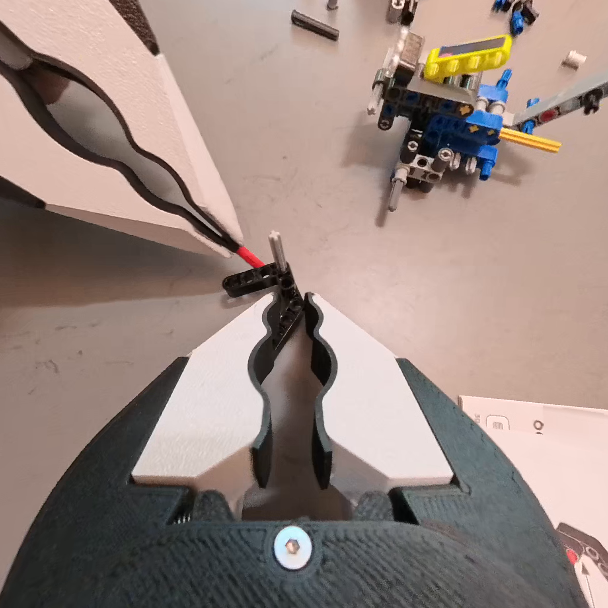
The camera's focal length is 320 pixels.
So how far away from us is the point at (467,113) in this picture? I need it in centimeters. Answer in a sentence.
The depth of the point at (467,113) is 15.2 centimeters.
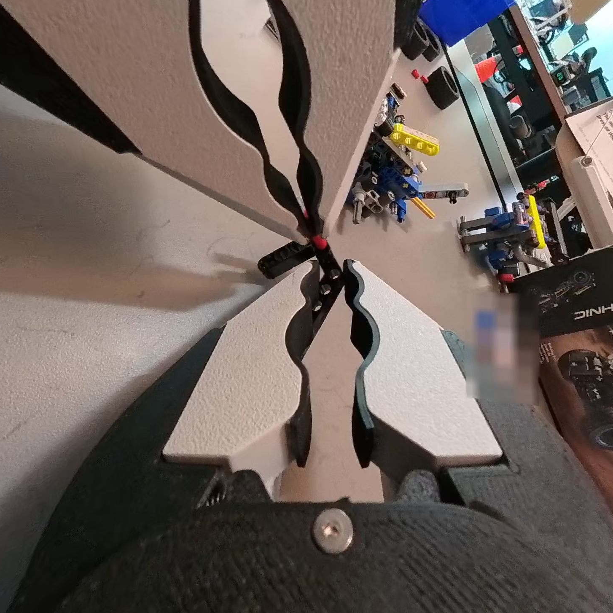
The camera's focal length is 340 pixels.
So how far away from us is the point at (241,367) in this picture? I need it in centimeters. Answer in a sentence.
The depth of the point at (241,367) is 8.4 centimeters.
